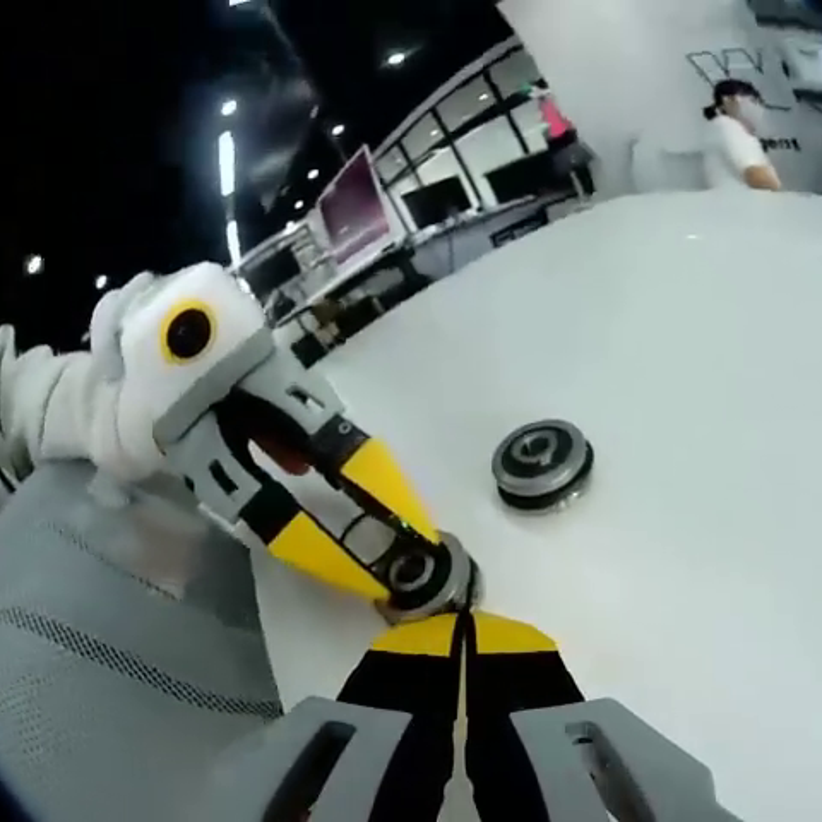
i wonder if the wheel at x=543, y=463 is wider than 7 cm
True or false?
False
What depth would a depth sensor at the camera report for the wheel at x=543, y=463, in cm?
14.2
